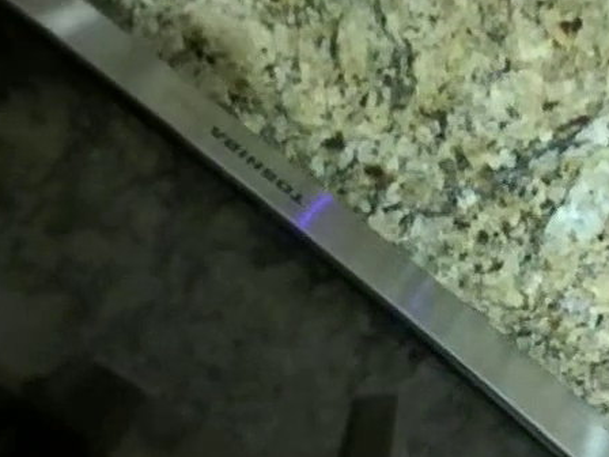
Q: Length of the straight line joining point 288,366 and point 384,42, in cm?
A: It's about 16.0 centimeters.
Q: Length of the straight line joining point 6,93 and point 142,362, in cm?
A: It's about 12.6 centimeters.
Q: Length of the straight line joining point 568,120 and point 59,44, in cm?
A: It's about 21.7 centimeters.
Q: what depth is point 568,120 at
Give it in cm.
A: Its depth is about 44.2 centimeters.
